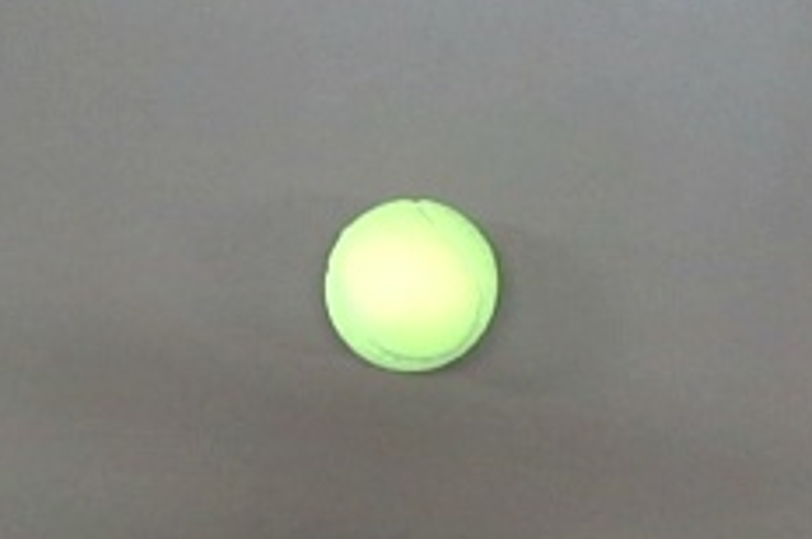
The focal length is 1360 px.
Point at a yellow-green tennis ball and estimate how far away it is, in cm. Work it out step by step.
Position in the image: (414, 264)
Edges: (327, 285), (498, 285)
Size in the image = 498 - 327 = 171 px
True size ~ 6.5 cm
Depth = focal length * true size / size in the image = 1360 * 6.5 / 171 = 51.7 cm
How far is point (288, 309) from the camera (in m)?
0.557
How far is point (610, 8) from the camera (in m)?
0.538
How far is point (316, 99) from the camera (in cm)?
54.7
